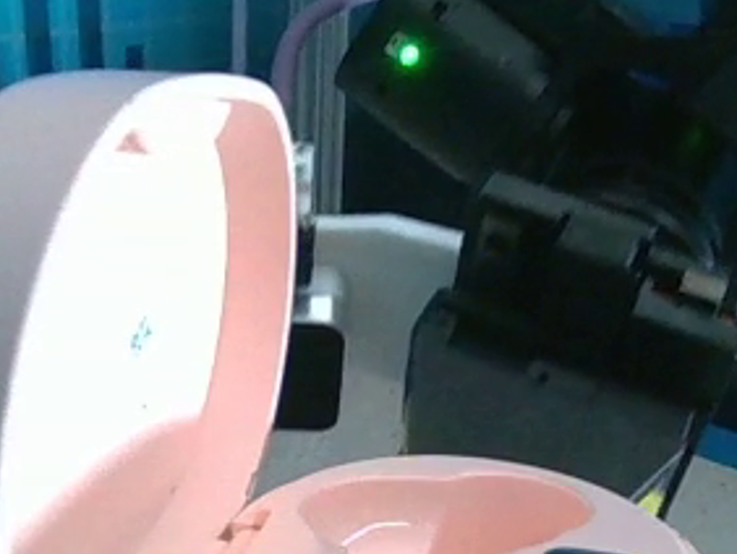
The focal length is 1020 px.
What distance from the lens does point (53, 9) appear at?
2.278ft

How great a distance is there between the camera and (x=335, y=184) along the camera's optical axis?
931mm

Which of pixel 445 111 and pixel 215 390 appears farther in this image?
pixel 445 111

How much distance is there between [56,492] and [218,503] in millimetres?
20

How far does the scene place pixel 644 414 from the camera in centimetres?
20.3

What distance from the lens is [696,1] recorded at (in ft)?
2.32

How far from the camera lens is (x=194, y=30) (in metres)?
0.80

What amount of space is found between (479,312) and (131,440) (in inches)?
5.58

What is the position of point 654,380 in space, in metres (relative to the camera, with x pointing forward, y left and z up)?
(0.208, -0.060, -0.021)

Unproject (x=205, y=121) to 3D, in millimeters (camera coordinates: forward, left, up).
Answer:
(77, 12, 12)

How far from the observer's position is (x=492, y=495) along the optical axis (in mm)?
91

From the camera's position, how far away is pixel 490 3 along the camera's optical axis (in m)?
0.28

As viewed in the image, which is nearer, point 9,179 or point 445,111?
point 9,179

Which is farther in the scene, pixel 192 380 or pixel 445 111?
pixel 445 111

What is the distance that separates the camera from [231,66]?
843 mm

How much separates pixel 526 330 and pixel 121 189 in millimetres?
150

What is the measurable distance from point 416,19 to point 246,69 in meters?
0.59

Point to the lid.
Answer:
(50, 385)
